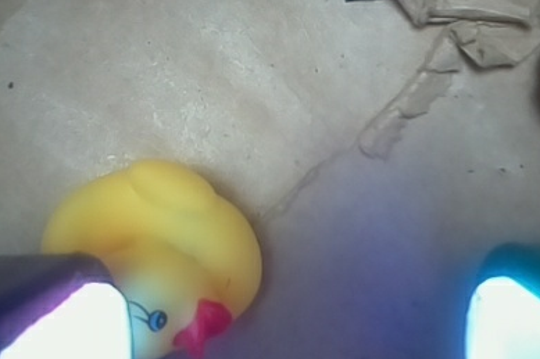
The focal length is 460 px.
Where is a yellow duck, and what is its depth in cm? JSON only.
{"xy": [178, 250], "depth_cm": 7.5}
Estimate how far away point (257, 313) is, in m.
0.083
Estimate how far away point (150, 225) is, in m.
0.075
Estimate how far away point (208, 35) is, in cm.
8.9
